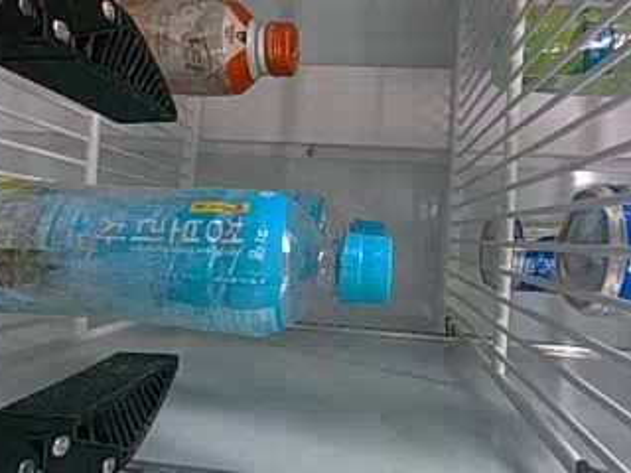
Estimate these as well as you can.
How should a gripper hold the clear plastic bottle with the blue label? Grip it around the body with gentle, even pressure so the thin plastic does not crush.
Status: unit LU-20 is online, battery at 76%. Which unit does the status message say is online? The unit that is online is LU-20.
Please compute the straight-line distance between the bottle at (204,259) and the spot at pixel (334,62). In inches, please. 14.0 inches.
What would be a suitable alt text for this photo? A robot gripper's black fingers reach toward drinks separated by white wire racks.
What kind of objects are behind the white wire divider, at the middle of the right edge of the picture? Blue and silver drink cans
